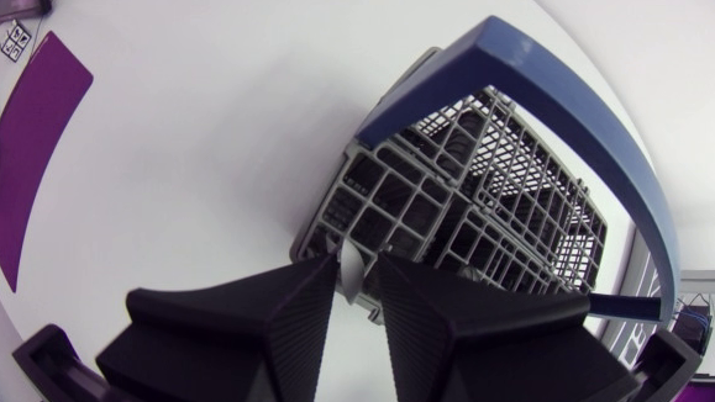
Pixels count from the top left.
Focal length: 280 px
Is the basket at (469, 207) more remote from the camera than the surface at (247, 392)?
yes
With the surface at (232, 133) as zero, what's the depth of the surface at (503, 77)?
Looks like -18.1 centimeters.
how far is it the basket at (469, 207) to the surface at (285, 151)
16.7 centimeters or so.
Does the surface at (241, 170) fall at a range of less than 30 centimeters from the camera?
yes
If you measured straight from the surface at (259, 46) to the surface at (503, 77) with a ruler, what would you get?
About 26.8 centimeters, straight-line.
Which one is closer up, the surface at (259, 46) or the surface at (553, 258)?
The surface at (553, 258) is nearer.
